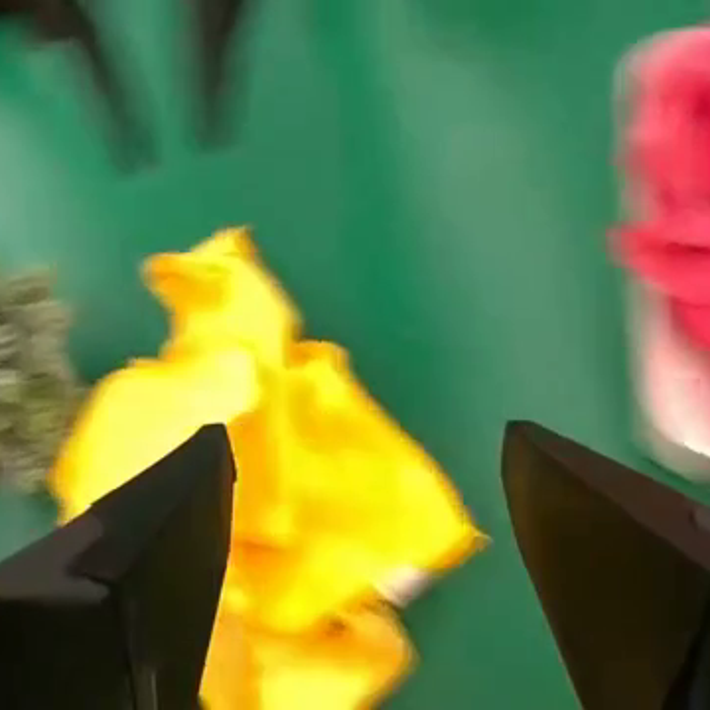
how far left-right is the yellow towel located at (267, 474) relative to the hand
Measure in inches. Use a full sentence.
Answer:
Relative to the jaws, the side-to-side position of the yellow towel located at (267, 474) is 1.1 in left.
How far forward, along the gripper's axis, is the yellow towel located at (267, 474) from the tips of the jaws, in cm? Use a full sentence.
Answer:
The forward distance from the fingertips along the tool axis to the yellow towel located at (267, 474) is 18.4 cm.
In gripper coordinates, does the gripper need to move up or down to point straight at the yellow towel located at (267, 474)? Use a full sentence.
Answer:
In the gripper's frame, the vertical direction toward the yellow towel located at (267, 474) is down.
